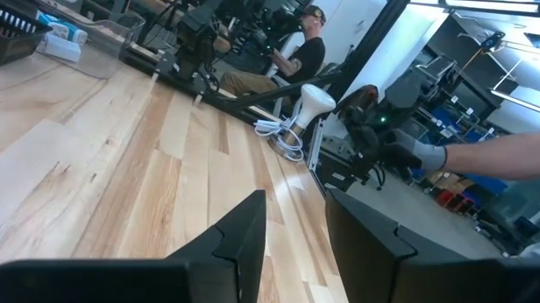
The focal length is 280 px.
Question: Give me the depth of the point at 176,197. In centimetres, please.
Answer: 36.7 cm.

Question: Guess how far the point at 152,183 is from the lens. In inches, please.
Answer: 14.3 in.

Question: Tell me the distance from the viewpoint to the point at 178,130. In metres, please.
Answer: 0.516 m.

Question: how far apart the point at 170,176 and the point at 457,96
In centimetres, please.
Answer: 562.8 cm.

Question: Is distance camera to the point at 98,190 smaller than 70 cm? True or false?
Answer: True.

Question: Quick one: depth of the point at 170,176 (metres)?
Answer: 0.395 m.

